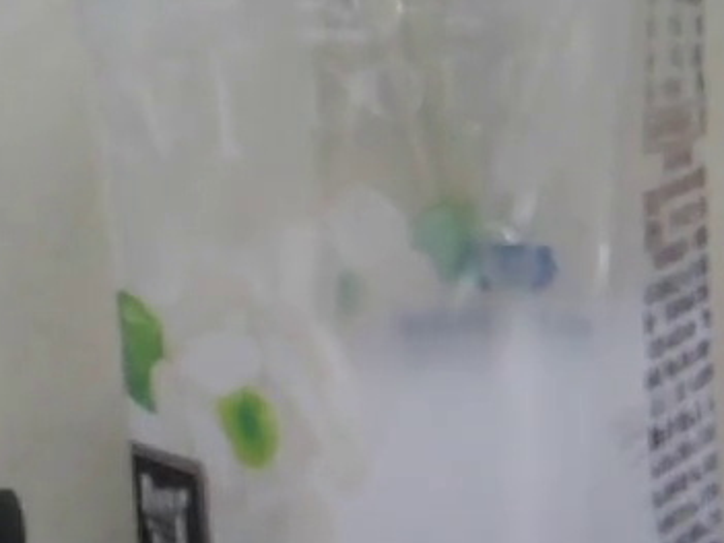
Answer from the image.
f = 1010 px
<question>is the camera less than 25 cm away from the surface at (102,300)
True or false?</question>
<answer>true</answer>
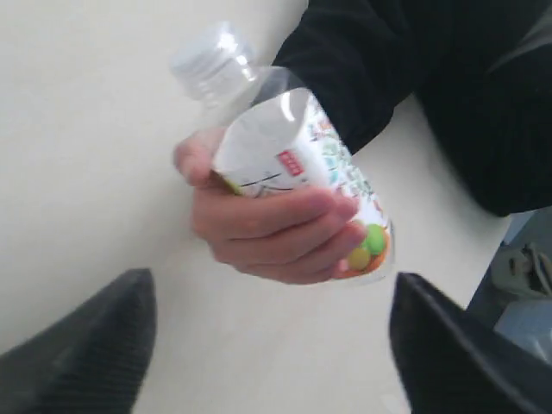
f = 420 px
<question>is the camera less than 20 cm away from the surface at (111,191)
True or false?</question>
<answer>false</answer>
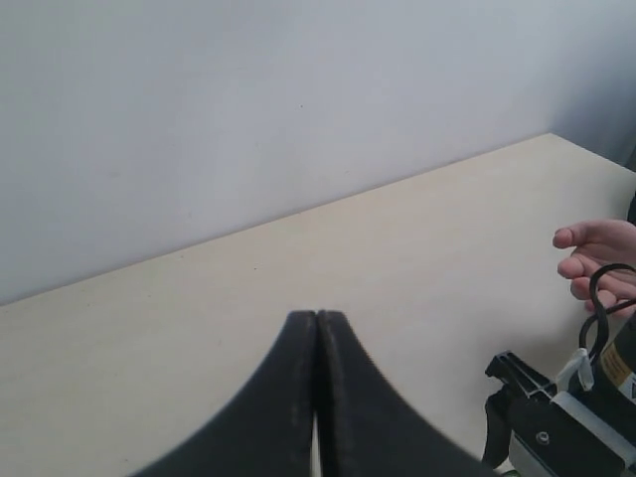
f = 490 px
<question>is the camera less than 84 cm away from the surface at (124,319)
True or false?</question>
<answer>true</answer>
